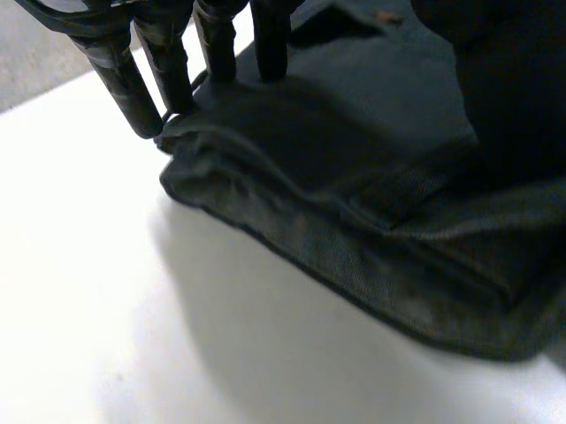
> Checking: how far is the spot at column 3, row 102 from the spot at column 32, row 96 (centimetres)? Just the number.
3.9
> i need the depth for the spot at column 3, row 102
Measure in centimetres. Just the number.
51.3
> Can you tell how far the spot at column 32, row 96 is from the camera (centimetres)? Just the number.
52.5
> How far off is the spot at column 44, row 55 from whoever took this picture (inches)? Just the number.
20.1
